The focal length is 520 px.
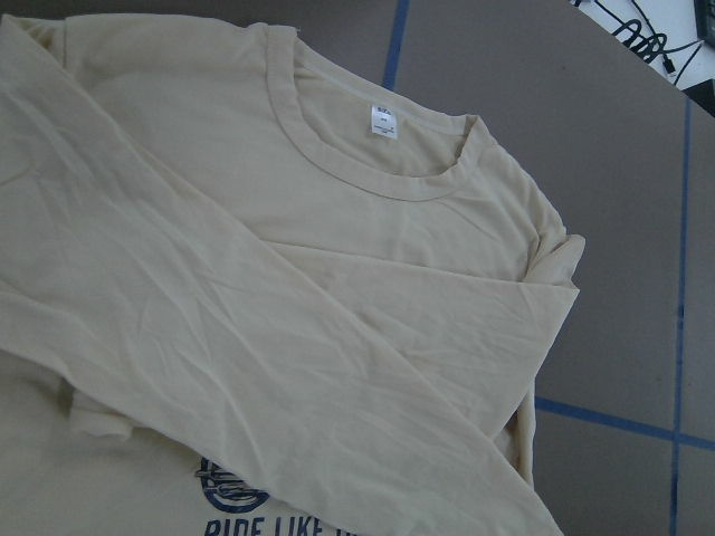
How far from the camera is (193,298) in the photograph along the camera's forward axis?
27.4 cm

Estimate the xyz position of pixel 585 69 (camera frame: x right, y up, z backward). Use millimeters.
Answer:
(201, 178, -458)

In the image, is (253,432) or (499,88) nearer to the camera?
(253,432)

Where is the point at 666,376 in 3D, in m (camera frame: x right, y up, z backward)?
(0.283, -0.097, -0.476)

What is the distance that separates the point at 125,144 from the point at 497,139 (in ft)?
0.872

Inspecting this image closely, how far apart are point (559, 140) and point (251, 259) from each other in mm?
287

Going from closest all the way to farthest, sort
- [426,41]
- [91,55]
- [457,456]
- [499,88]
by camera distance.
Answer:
[91,55], [457,456], [426,41], [499,88]

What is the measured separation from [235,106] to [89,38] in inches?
3.11

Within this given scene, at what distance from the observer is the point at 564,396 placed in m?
0.413

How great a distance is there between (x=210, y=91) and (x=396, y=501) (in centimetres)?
26.9

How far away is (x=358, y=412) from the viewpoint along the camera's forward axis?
1.029ft

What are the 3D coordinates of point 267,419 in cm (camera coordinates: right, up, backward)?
(-5.0, -8.2, -28.8)

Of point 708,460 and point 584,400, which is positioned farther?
point 708,460

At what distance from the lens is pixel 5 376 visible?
0.240 m

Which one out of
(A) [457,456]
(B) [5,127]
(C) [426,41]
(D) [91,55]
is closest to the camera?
(B) [5,127]

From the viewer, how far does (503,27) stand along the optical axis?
0.414m

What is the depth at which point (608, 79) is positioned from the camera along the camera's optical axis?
0.472 m

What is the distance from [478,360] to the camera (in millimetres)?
367

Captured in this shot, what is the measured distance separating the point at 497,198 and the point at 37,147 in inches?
11.75

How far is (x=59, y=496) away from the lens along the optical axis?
24.8cm

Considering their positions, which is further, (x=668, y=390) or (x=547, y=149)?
(x=668, y=390)

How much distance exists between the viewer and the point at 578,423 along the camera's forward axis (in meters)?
0.417

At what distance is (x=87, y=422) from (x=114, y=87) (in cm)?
17.0
